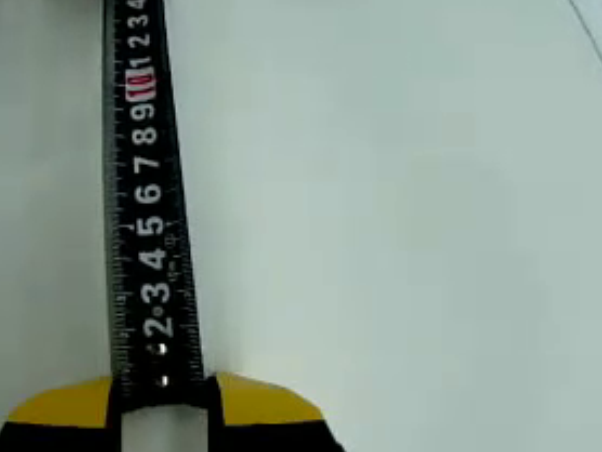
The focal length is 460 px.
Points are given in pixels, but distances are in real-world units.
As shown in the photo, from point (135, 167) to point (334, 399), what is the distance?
0.307 ft

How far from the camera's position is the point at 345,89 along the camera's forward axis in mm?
168

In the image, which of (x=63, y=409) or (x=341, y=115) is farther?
(x=341, y=115)

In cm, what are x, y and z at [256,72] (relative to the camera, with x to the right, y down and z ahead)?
(-1.5, -5.6, 16.2)

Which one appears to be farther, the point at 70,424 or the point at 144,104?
the point at 144,104

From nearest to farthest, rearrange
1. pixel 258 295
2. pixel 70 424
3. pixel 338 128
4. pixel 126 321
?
pixel 70 424, pixel 126 321, pixel 258 295, pixel 338 128

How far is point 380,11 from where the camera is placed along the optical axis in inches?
7.30

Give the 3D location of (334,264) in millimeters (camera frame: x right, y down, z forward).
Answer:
(11, 13, 148)

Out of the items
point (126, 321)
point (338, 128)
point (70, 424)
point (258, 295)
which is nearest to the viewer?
point (70, 424)

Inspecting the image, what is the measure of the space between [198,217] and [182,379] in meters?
0.052

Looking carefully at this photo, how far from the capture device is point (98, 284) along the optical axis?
129mm

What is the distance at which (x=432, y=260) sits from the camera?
157 millimetres

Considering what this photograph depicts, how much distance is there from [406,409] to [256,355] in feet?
0.177

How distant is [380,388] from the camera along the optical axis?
14.1 centimetres

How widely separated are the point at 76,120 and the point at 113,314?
2.80 inches

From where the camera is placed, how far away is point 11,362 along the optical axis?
0.115 metres

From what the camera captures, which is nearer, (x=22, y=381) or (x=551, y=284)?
(x=22, y=381)

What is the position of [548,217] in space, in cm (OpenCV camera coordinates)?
(10.7, 0.0, 17.6)

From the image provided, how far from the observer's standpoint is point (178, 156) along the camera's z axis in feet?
0.431

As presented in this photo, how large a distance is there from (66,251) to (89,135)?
0.041m

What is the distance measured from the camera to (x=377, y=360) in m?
0.144

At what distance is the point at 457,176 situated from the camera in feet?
0.556

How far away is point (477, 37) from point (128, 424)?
8.36 inches
